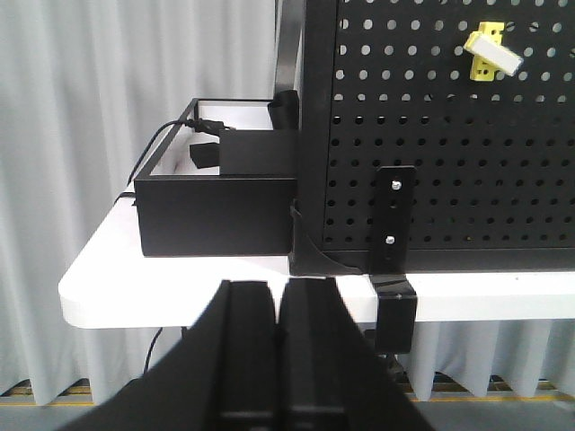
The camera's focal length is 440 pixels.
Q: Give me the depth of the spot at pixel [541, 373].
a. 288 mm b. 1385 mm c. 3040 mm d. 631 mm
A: b
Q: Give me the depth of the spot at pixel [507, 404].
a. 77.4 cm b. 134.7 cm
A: b
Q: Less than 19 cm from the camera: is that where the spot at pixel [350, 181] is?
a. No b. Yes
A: a
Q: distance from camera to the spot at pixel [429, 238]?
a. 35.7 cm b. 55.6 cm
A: a
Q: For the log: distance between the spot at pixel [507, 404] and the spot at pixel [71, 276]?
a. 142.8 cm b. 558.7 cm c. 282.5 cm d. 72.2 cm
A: a
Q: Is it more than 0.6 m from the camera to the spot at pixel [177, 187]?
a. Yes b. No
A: b
